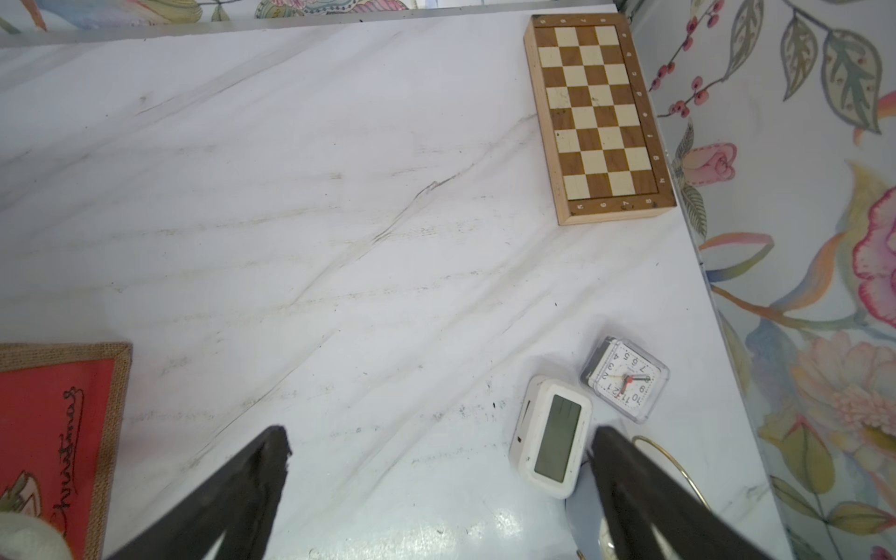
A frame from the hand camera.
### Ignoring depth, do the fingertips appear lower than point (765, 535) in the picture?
no

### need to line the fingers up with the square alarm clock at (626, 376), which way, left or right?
right

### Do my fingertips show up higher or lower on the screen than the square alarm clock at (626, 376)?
lower

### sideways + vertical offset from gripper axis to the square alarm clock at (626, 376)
right 179 millimetres / down 132 millimetres

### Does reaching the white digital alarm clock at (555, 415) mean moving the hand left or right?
right

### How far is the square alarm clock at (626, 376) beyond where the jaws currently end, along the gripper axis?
~164 millimetres

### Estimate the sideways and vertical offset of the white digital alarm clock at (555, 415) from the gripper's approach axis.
right 105 millimetres / down 149 millimetres

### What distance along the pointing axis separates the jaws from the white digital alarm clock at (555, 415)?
~137 millimetres

